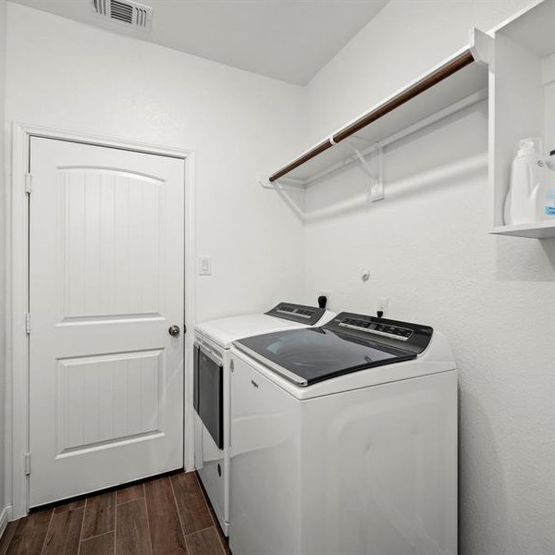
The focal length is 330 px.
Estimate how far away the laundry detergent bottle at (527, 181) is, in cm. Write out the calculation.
Endpoints: (528, 138), (522, 224)
Physical size ≈ 23.8 cm
Apparent size = √((528 − 522)² + (224 − 138)²) = 86 px
Distance = focal length × physical size / apparent size = 330 × 23.8 / 86 = 91.3 cm
